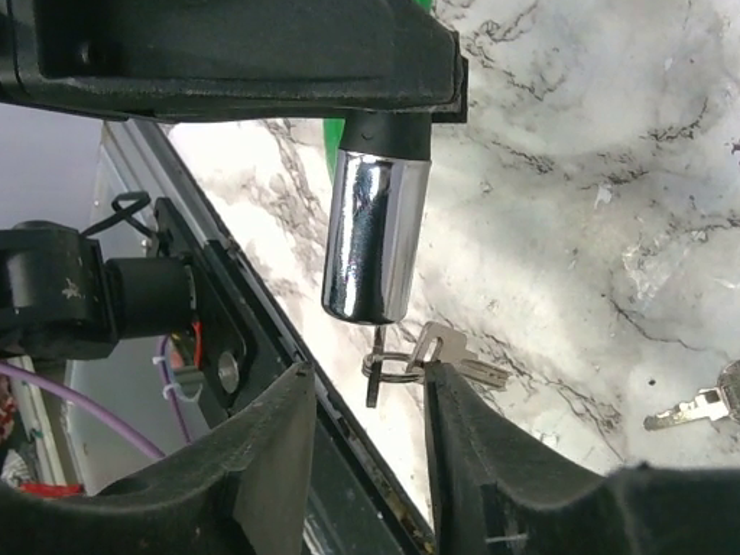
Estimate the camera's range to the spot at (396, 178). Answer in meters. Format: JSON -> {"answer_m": 0.123}
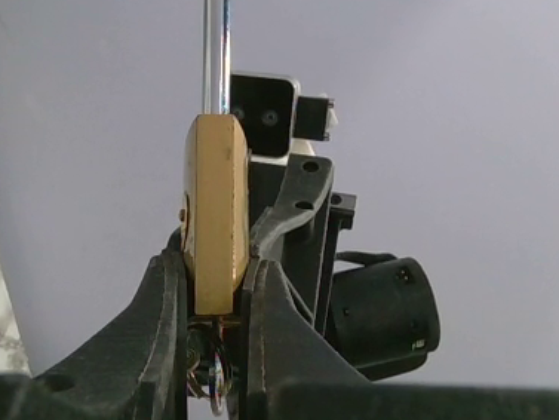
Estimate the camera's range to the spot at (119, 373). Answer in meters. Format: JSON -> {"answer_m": 0.076}
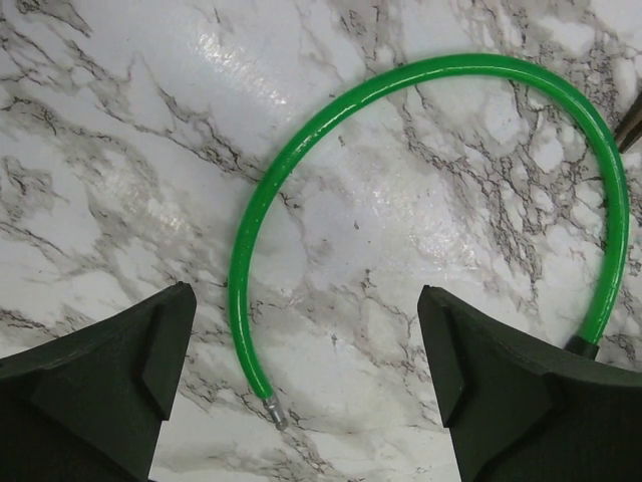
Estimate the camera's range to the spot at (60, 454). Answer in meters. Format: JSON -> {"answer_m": 0.075}
